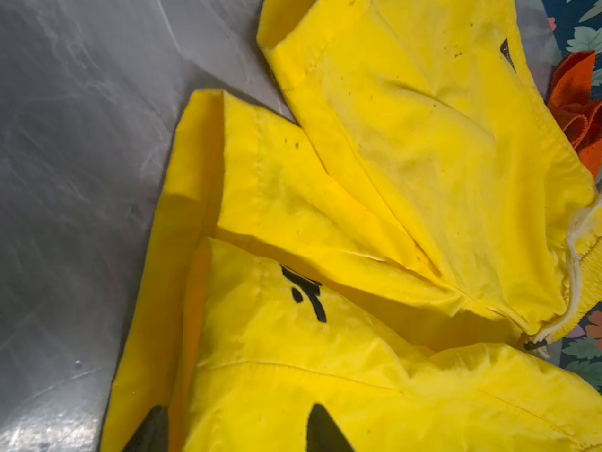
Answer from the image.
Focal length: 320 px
Measure pixel 457,83 to pixel 298,61, straight line. In centimeters, please. Return JSON.

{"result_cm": 20.8}

What's the z-distance of pixel 234,257 from the camera, in centimeters? Return JSON.

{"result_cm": 12.8}

Which of pixel 457,83 and pixel 355,109 is the camera farther from? Return JSON.

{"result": "pixel 457,83"}

Distance of pixel 402,258 from camera < 60 centimeters? Return JSON.

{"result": true}

distance camera pixel 298,61
In centimeters, please. Return JSON.

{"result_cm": 15.6}

